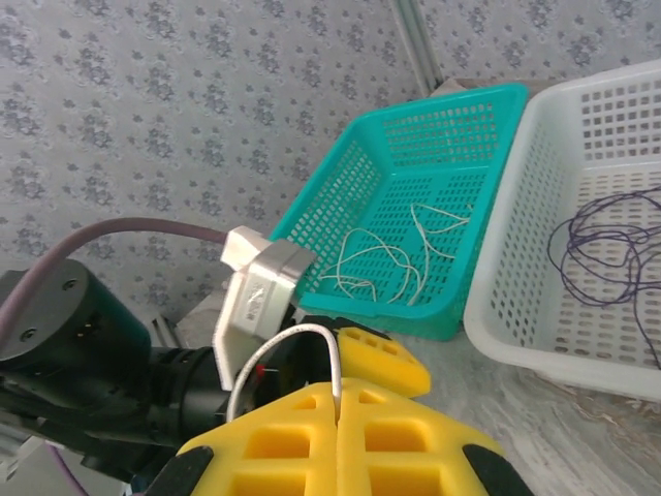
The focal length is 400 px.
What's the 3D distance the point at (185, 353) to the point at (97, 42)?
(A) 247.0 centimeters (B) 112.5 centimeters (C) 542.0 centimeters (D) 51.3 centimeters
(D) 51.3 centimeters
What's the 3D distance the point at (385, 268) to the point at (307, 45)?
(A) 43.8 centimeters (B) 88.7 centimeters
(A) 43.8 centimeters
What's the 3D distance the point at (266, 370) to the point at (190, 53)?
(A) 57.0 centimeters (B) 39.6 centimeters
(A) 57.0 centimeters
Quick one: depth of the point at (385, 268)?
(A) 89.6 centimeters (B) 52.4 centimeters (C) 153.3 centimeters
(B) 52.4 centimeters
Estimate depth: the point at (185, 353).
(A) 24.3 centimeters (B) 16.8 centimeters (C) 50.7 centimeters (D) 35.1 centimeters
(A) 24.3 centimeters
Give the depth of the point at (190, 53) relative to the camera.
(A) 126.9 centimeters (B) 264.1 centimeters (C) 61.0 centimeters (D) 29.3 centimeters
(C) 61.0 centimeters
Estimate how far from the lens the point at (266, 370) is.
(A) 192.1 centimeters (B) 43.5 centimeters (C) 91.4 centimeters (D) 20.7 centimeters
(D) 20.7 centimeters
